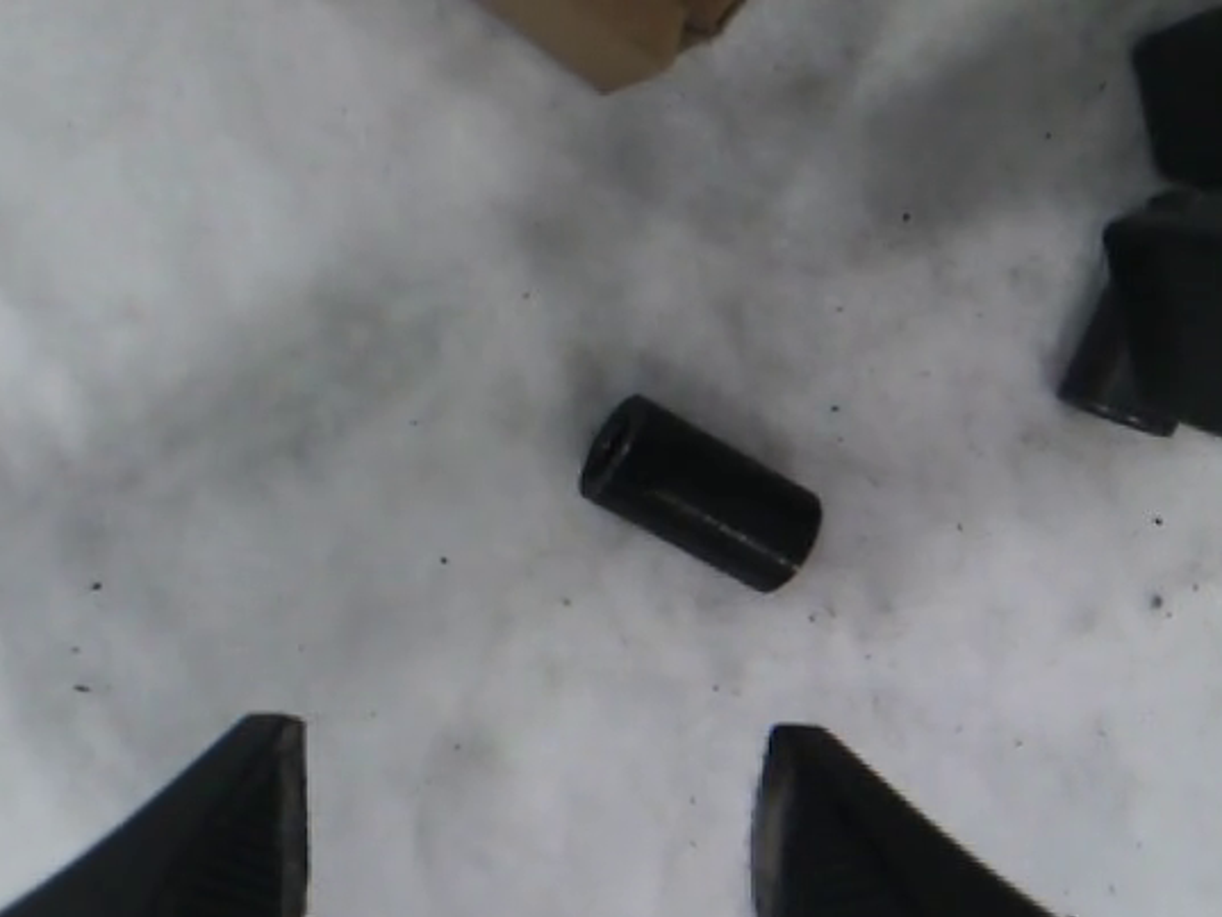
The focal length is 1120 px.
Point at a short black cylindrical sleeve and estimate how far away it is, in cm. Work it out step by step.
Position in the image: (699, 492)
Endpoints: (595, 437), (809, 552)
Apparent span = sqrt((809 - 595)^2 + (552 - 437)^2) = 243 px
True span ≈ 3.6 cm
Depth = focal length * true span / apparent span = 1120 * 3.6 / 243 = 16.6 cm
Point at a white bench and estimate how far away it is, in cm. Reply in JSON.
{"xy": [137, 412], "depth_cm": 16.3}
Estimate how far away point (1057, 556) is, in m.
0.188
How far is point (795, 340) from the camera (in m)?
0.173
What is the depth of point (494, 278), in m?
0.165
